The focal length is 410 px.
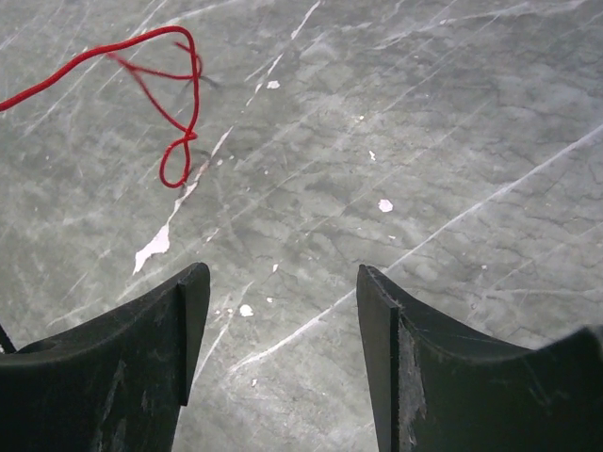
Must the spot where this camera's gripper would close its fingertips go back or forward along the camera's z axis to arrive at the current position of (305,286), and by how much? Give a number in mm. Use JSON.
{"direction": "forward", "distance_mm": 69}

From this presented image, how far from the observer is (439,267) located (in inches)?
7.65

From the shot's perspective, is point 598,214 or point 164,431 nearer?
point 164,431

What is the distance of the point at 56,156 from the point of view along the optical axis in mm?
331

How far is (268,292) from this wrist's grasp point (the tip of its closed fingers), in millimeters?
79

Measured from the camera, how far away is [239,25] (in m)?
0.288

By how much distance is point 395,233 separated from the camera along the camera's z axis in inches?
8.14

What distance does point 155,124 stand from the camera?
29.5 cm

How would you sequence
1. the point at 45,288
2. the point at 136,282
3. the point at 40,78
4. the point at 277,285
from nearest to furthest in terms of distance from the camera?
the point at 277,285
the point at 136,282
the point at 45,288
the point at 40,78

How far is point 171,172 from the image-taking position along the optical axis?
10.91 inches

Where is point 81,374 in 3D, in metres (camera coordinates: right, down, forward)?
(-0.034, 0.023, 0.062)

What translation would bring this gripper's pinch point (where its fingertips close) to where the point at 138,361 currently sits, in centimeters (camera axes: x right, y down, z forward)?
(-2.7, 1.0, -6.5)

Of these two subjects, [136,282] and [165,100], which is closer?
[136,282]

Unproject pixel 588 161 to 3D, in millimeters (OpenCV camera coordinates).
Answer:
(128, -29, 181)

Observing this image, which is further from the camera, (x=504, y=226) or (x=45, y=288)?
(x=45, y=288)

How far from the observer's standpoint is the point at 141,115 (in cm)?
30.4

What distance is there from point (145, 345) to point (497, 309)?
15.2 cm

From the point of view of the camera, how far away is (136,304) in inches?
4.11

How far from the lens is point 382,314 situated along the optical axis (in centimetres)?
10.2

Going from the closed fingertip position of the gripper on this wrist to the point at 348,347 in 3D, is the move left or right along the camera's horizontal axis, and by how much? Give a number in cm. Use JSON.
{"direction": "right", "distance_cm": 3.0}

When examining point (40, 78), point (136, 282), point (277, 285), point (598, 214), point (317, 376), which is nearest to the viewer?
point (598, 214)

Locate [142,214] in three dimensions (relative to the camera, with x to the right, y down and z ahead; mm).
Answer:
(-108, -8, 277)

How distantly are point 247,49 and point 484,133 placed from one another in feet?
0.550

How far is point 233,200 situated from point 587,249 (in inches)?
7.20

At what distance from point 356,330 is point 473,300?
0.056 m

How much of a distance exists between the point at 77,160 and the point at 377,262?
0.828ft

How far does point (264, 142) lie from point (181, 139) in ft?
0.219
